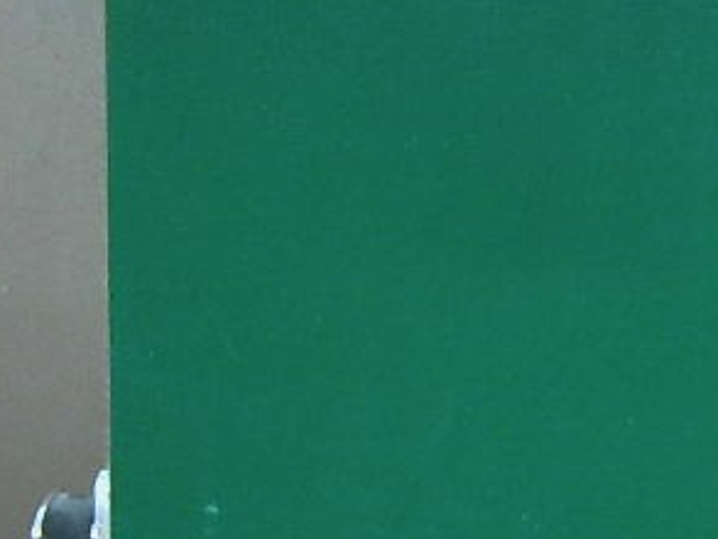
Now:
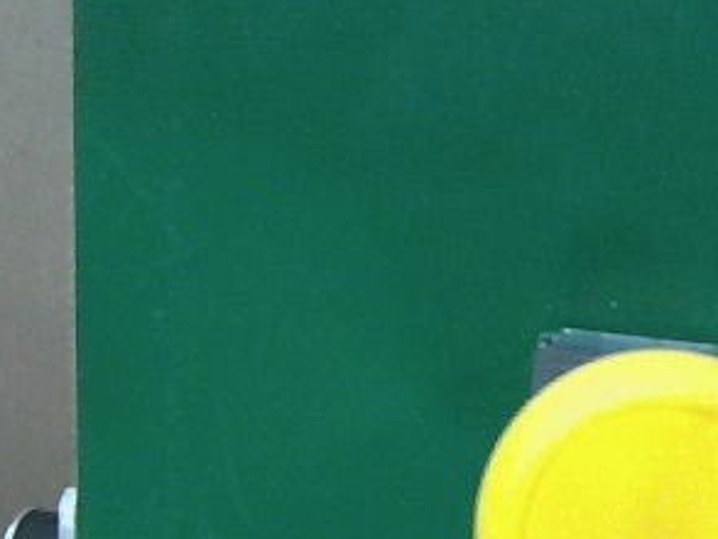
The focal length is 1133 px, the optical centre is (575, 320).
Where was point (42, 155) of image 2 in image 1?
[60, 161]
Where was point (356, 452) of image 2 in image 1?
[367, 434]
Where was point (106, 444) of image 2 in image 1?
[139, 430]
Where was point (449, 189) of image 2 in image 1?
[450, 197]
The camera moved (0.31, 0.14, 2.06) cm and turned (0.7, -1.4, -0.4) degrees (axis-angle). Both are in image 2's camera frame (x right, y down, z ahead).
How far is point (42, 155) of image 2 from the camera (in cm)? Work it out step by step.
In image 1: (60, 161)
Lens distortion: small
With the camera's turn undone = (60, 161) rotated by (-0.7, 1.4, 0.4) degrees = (95, 173)
Parallax in x = 95 − 42 = 53 px
Pixels from centre = 95 − 575 = -480 px
Depth = (focal length × move right − pixels from centre × move ahead) ÷ parallax = (1133 × 0.31 − (-480) × 2.06) ÷ 53 = (351.23 − (-988.8)) ÷ 53 = 1340.03 ÷ 53 = 25.3 cm
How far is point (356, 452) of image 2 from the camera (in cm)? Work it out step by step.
In image 1: (367, 434)
Lens distortion: small
With the camera's turn undone = (367, 434) rotated by (-0.7, 1.4, 0.4) degrees = (394, 446)
Parallax in x = 394 − 356 = 38 px
Pixels from centre = 394 − 575 = -181 px
Depth = (focal length × move right − pixels from centre × move ahead) ÷ parallax = (1133 × 0.31 − (-181) × 2.06) ÷ 38 = (351.23 − (-372.86)) ÷ 38 = 724.09 ÷ 38 = 19.1 cm
